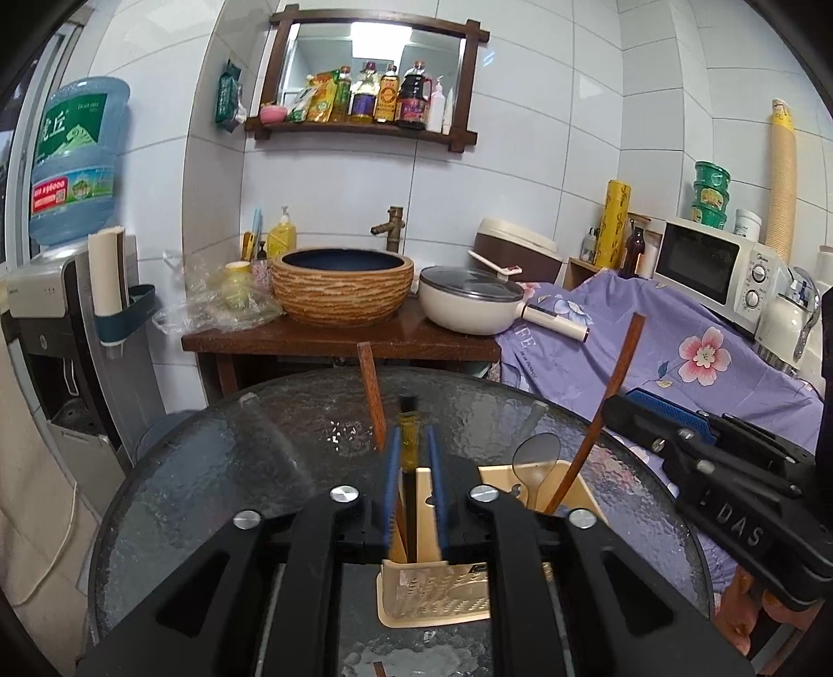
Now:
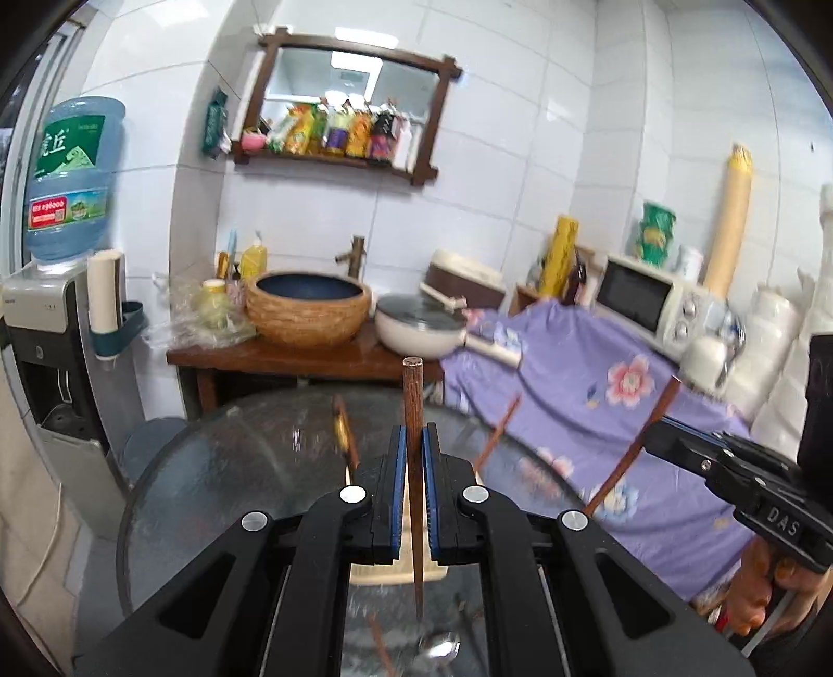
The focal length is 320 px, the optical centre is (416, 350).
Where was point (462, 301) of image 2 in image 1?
[517, 269]
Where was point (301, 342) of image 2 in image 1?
[333, 319]
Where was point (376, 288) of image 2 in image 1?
[418, 261]
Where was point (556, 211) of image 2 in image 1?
[605, 178]
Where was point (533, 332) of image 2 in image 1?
[594, 306]
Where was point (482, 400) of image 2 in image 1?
[545, 381]
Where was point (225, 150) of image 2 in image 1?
[241, 121]
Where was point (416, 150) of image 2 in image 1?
[451, 114]
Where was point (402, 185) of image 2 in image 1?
[439, 152]
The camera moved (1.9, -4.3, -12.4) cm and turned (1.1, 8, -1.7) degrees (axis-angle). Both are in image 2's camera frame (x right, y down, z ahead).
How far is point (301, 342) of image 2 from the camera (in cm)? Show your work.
Match in image 1: (333, 319)
Lens distortion: small
Without the rotation = (333, 319) rotated by (-1.1, -8, 1.7) degrees = (284, 321)
Disparity in y = 321 − 342 = -21 px
Pixels from centre = 321 − 350 = -29 px
Depth = (focal length × move down − pixels from centre × move ahead) ÷ disparity = (320 × (-4.3) − (-29) × (-12.4)) ÷ (-21) = (-1376 − 359.6) ÷ (-21) = -1735.6 ÷ (-21) = 82.6 cm
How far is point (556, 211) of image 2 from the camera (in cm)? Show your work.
Match in image 1: (605, 178)
Lens distortion: too large to triangulate
Estimated depth ≈ 130.1 cm
